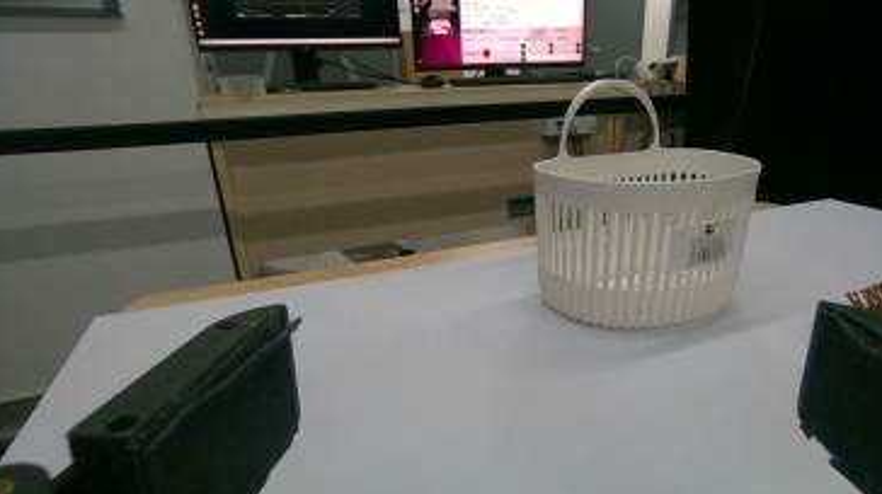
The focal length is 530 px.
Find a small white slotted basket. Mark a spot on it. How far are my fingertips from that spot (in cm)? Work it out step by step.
Where the fingertips would meet: pixel (535, 325), depth ≈ 11.4 cm
Small white slotted basket: pixel (640, 211), depth ≈ 31.5 cm
Ahead = object depth - fingertip depth = 31.5 - 11.4 = 20.1 cm
Right of the fingertips ≈ 8.0 cm
Down from the fingertips ≈ -5.5 cm
Distance = √(ahead² + right² + down²) = √(20.1² + 8.0² + (-5.5)²) = 22.3 cm
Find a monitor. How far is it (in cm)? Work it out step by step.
Position in the image: (488, 35)
Opposite edges: (413, 37), (585, 37)
Size in the image = 585 - 413 = 172 px
True size ≈ 60.8 cm
Depth = focal length · true size / size in the image = 530 · 60.8 / 172 = 187.3 cm
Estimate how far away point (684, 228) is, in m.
0.323
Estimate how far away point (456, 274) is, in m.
0.462
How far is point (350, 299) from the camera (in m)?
0.418
